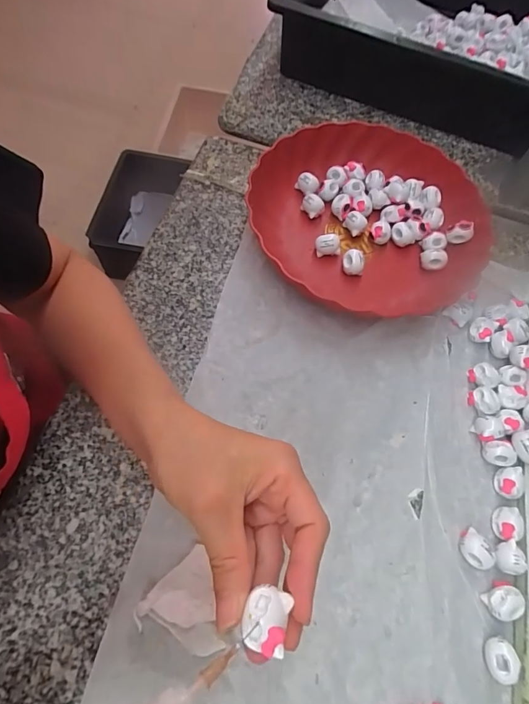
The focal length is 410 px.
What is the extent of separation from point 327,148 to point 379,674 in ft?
1.625

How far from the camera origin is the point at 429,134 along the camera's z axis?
1.755 ft

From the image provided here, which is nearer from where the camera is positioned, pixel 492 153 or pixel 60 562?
pixel 60 562

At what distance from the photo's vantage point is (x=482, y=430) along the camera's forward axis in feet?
1.163

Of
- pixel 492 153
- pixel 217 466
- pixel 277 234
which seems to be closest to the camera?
pixel 217 466

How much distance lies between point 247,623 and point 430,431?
9.48 inches

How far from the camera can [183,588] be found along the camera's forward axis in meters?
0.299

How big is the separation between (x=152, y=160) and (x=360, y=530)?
134.1 cm

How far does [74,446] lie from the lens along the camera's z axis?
1.126 ft

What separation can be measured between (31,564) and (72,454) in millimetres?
80

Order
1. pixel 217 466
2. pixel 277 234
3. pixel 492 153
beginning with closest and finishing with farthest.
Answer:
pixel 217 466, pixel 277 234, pixel 492 153

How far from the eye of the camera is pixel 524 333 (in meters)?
0.401

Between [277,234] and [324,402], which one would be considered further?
[277,234]

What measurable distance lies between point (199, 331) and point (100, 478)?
0.151m

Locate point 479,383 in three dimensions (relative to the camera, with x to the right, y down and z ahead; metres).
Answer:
(0.199, 0.029, 0.380)

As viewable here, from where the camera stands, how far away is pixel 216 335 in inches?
15.42

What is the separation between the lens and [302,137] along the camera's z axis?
46.0cm

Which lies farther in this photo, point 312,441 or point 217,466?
point 312,441

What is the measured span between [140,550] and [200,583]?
0.054 meters

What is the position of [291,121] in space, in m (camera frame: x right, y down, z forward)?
(0.036, -0.307, 0.527)

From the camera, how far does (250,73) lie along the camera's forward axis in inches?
22.09

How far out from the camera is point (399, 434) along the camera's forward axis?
0.365m

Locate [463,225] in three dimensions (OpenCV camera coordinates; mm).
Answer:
(209, -133, 421)
